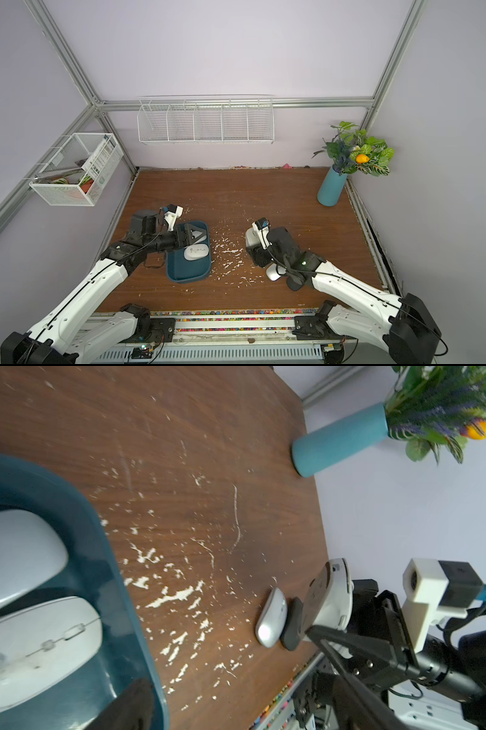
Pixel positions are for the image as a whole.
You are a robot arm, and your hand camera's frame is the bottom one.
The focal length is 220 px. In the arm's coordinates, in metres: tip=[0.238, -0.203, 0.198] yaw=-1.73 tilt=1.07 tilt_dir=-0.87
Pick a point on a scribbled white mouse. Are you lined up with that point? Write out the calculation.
Scribbled white mouse: at (12, 658)
Spot straight below the gripper: (93, 654)
Error right in the image ≈ -0.057 m
Error up in the image ≈ 0.005 m
Image right, in the arm's axes = (cos(yaw), sin(yaw)) = (cos(-1.73), sin(-1.73)) = (-0.159, -0.987)
Image up, in the arm's axes = (-sin(yaw), cos(yaw)) = (0.987, -0.159)
Move = error right × image right + error up × image up = -0.057 × (-0.159, -0.987) + 0.005 × (0.987, -0.159) = (0.014, 0.055) m
Goal = tip + move = (0.238, -0.203) + (0.014, 0.055) = (0.252, -0.148) m
Distance to move = √(0.014² + 0.055²) = 0.057 m
Lined up (within 0.02 m)? 0.057 ≥ 0.02, so no
